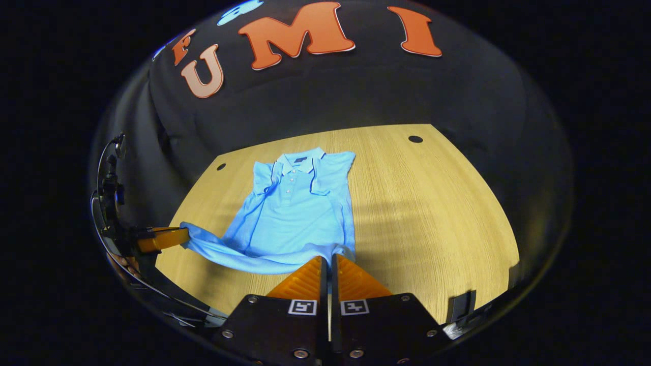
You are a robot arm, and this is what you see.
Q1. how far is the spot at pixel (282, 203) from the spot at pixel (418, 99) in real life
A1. about 60.8 centimetres

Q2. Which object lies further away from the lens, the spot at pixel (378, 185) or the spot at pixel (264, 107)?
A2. the spot at pixel (264, 107)

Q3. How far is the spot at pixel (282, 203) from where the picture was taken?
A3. about 37.9 centimetres

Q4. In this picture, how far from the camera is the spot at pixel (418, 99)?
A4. about 44.4 centimetres

